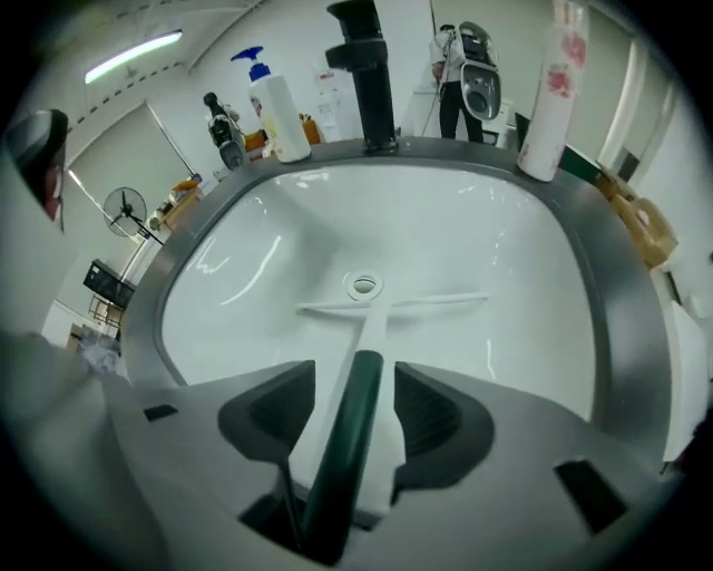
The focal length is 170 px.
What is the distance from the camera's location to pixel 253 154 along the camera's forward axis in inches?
82.13

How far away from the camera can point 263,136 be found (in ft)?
7.333

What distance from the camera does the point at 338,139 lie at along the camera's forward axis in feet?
6.087

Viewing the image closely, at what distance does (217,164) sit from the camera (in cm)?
205.0

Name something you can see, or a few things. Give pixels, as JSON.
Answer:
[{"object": "sink", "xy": [467, 240]}]
